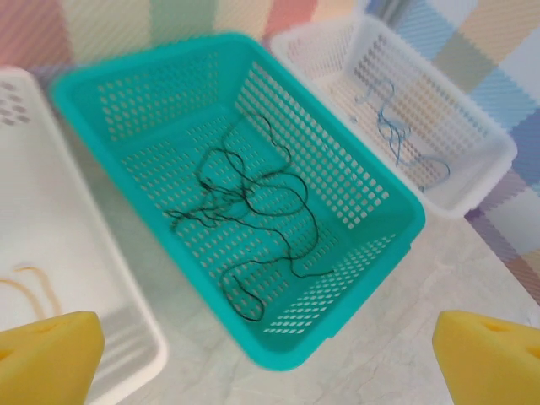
side offset from the jaws to the teal basket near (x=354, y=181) = Right 112mm
remaining TCP advance to the teal basket = 318mm
